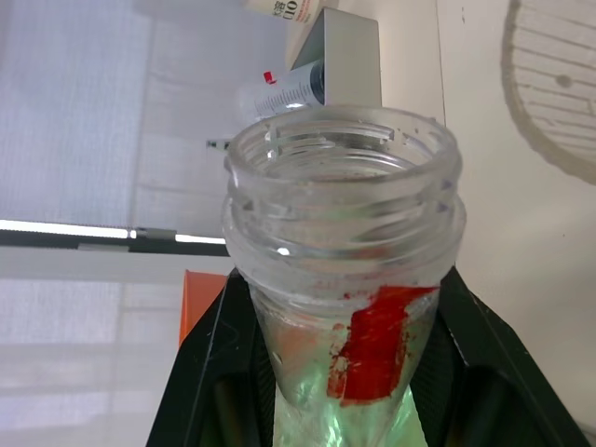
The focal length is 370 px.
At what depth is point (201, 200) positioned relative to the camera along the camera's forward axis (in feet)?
2.38

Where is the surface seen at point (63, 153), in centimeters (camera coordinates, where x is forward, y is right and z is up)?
(66.3, -42.7, 12.5)

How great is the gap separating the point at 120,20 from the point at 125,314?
1.842 feet

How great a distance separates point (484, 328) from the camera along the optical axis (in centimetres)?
6.1

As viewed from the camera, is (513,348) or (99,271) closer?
(513,348)

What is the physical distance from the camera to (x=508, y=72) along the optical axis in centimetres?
18.4

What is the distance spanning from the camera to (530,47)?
6.86 inches

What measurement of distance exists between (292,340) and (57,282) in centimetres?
61.3

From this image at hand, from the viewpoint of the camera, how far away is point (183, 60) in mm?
745

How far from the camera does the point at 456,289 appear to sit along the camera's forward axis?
0.07 metres

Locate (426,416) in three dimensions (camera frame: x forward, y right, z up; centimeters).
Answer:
(6.8, 2.4, -3.7)

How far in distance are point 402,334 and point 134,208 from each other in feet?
2.34

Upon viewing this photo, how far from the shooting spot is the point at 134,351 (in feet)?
1.84

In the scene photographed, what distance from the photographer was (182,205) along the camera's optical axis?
71.6 cm

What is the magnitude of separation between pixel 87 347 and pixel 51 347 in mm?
48

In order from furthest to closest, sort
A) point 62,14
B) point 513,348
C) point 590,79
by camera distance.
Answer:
point 62,14 > point 590,79 > point 513,348

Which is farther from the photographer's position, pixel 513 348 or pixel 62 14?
pixel 62 14
